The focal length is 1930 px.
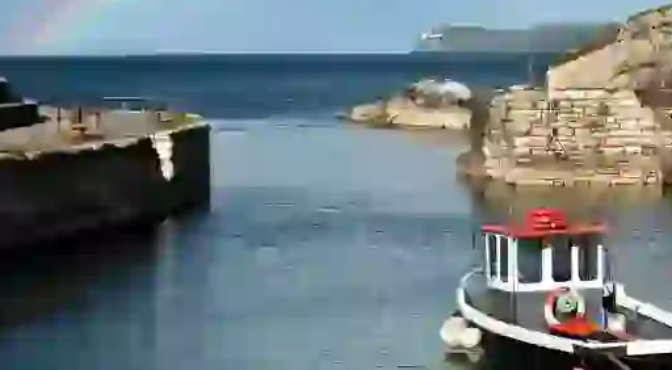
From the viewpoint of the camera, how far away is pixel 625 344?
31.6m

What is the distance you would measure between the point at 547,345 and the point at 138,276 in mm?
21630

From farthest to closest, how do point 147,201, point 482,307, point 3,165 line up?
1. point 147,201
2. point 3,165
3. point 482,307

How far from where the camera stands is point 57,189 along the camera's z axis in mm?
58239

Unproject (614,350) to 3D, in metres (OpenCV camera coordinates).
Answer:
(4.59, 2.74, 31.61)

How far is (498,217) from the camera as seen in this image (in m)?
68.6

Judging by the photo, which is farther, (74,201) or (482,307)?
(74,201)

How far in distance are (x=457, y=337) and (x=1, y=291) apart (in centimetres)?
1571

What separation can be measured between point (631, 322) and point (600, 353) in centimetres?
394

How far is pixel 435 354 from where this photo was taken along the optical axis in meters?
38.4

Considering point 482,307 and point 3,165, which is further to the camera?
point 3,165

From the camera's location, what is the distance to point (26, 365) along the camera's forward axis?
38465 mm

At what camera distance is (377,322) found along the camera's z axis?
43223 millimetres

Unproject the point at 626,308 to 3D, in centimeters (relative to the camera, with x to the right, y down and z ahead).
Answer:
(544, 232, 3593)

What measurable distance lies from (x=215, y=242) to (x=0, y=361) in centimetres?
2295

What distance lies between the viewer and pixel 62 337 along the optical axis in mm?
41907

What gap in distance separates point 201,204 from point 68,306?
27.9 meters

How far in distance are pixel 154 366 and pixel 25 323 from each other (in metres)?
6.20

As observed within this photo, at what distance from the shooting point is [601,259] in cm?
3553

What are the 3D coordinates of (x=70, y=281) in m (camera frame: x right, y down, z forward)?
(-6.88, 2.52, 50.96)

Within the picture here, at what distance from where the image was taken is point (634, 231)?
207ft

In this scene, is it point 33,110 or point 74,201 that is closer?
point 74,201

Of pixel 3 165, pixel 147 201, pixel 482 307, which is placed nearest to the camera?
pixel 482 307
